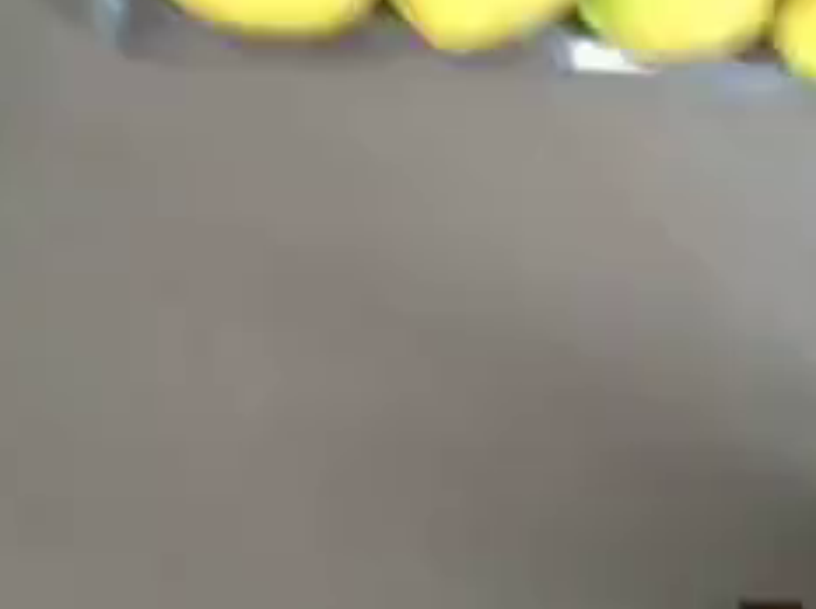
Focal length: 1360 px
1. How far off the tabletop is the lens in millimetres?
The camera is at 538 mm.
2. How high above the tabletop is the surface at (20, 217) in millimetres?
Its height is 0 mm.
